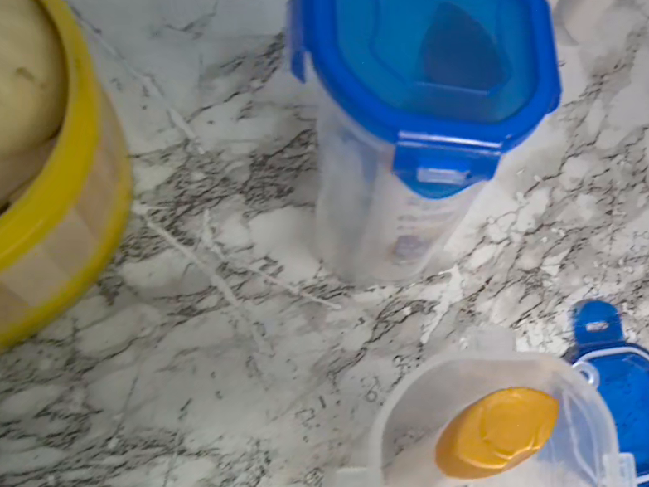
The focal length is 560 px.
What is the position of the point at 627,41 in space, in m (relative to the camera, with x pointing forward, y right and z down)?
(0.381, 0.217, -0.139)

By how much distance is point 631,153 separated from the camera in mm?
347

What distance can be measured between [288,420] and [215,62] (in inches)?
7.02

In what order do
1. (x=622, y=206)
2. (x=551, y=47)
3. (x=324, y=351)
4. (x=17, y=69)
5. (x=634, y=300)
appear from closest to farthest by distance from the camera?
1. (x=551, y=47)
2. (x=17, y=69)
3. (x=324, y=351)
4. (x=634, y=300)
5. (x=622, y=206)

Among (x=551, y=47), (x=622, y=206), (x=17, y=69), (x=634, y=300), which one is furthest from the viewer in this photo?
(x=622, y=206)

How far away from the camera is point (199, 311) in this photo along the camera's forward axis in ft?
0.942

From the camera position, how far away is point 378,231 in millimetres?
239

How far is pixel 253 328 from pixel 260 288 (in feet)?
0.064

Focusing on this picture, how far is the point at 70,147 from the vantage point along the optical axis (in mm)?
248

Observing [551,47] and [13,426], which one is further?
[13,426]

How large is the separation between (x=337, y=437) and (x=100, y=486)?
95 mm

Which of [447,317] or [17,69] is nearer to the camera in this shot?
[17,69]

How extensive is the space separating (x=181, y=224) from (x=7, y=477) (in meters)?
0.119

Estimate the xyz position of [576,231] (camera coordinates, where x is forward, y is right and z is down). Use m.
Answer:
(0.321, 0.154, -0.009)

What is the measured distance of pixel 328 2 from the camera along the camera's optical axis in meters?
0.183

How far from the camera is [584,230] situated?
0.323m

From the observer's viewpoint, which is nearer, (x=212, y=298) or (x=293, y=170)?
(x=212, y=298)

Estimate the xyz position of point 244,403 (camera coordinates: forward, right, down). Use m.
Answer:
(0.272, -0.034, 0.070)

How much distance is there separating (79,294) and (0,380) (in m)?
0.042

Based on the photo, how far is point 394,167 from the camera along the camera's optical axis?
17.9 centimetres

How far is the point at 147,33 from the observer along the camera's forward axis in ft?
1.106

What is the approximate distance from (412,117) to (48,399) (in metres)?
0.193

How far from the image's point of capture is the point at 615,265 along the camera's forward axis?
12.45 inches
